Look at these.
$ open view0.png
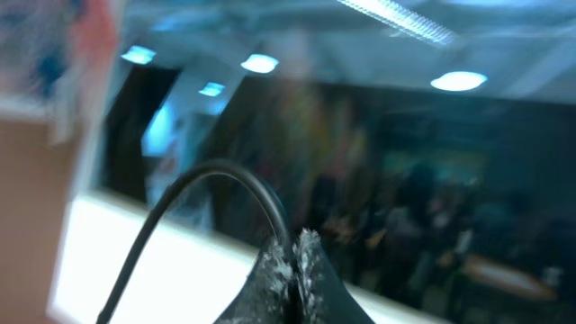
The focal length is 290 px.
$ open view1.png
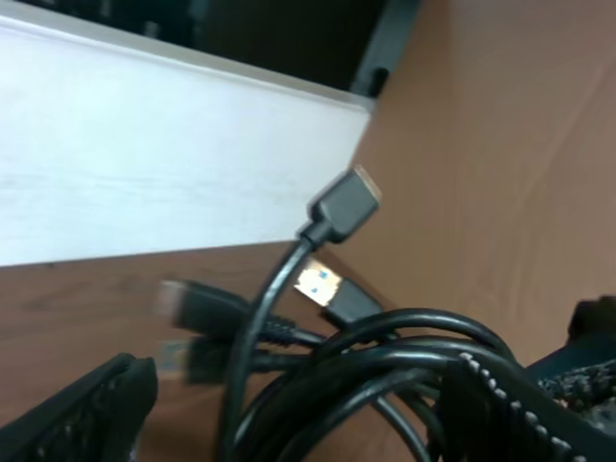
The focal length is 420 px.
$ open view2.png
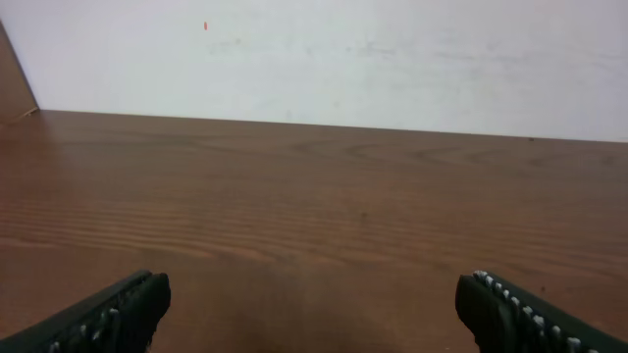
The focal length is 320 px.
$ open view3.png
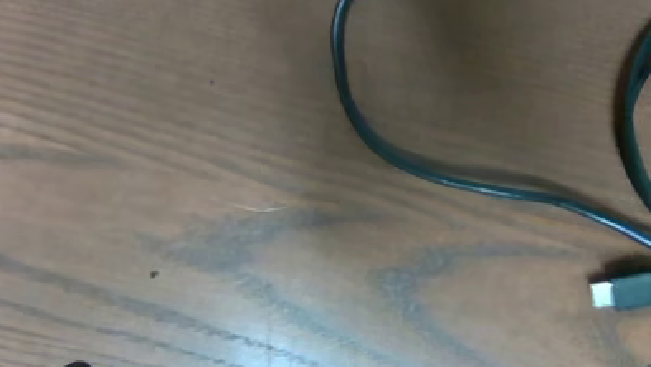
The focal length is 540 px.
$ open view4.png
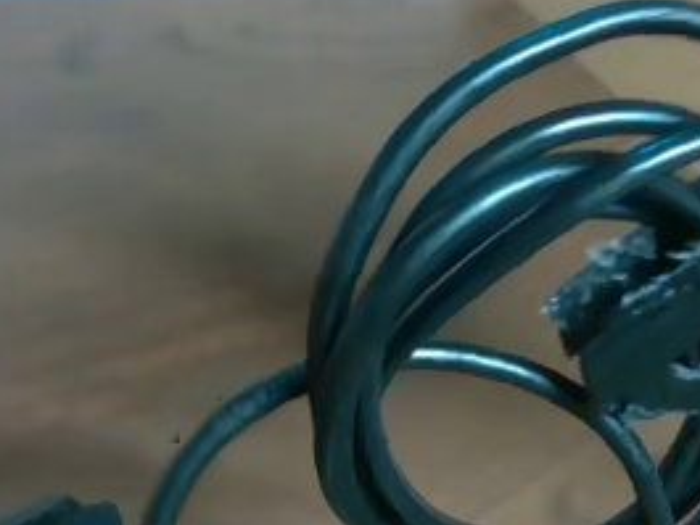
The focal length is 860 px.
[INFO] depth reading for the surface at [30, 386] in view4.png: 47.6 cm
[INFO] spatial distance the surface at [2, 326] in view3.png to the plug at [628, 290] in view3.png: 32.3 cm
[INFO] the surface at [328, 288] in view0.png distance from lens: 6.5 cm
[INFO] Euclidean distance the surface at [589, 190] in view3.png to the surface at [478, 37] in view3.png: 10.2 cm
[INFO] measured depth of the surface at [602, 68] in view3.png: 28.2 cm
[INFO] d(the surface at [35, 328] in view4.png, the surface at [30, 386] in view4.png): 3.8 cm
